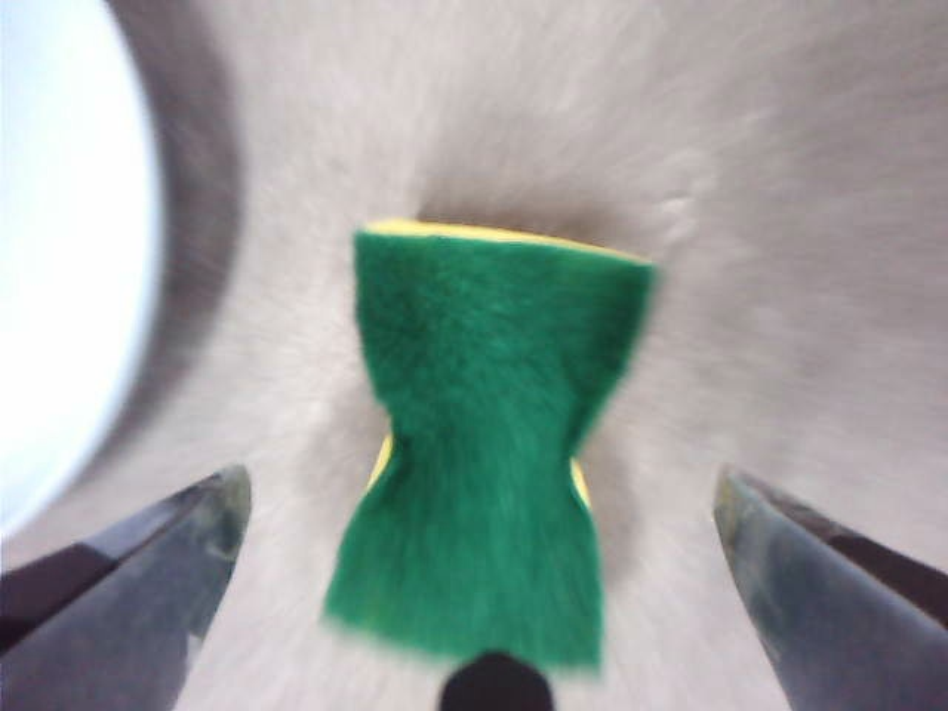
At which pixel can you see the sponge, and how far away, in m? [483, 443], 0.149m
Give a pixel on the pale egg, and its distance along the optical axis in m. no pale egg in this image
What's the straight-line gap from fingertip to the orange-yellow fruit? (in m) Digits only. not in frame
